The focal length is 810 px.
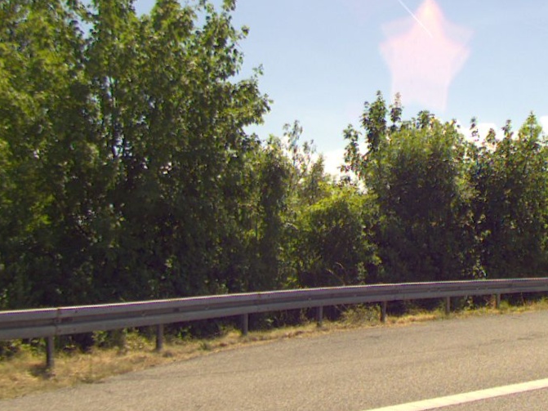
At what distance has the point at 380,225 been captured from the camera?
20512mm

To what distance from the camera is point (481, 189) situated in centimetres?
2291

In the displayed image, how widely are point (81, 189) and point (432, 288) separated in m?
7.16

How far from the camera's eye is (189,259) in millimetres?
15306

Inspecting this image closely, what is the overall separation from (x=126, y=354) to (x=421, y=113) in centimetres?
1760

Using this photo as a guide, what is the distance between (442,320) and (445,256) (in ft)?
19.6

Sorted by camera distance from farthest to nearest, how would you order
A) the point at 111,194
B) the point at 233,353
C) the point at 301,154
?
the point at 301,154, the point at 111,194, the point at 233,353

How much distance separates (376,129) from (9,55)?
11712 mm

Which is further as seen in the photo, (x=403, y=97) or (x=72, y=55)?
(x=403, y=97)

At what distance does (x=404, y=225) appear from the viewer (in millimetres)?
20231

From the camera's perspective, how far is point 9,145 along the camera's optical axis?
14.1m

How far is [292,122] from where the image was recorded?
20323 millimetres

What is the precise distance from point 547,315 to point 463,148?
414 inches

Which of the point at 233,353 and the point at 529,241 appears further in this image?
the point at 529,241

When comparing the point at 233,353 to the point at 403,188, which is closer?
the point at 233,353

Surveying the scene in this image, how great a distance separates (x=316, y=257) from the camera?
60.0ft

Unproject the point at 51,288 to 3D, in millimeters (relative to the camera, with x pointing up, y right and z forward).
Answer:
(-1328, -3639, 13616)

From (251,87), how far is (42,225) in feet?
15.6

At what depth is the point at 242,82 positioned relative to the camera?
15.0 metres

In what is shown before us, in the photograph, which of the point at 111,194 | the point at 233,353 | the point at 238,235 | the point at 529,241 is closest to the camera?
the point at 233,353

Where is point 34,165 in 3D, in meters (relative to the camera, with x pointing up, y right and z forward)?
(0.60, -3.73, 13.12)

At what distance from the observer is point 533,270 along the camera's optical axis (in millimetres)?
22816

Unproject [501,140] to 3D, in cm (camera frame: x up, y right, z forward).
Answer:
(184, 666, 2339)
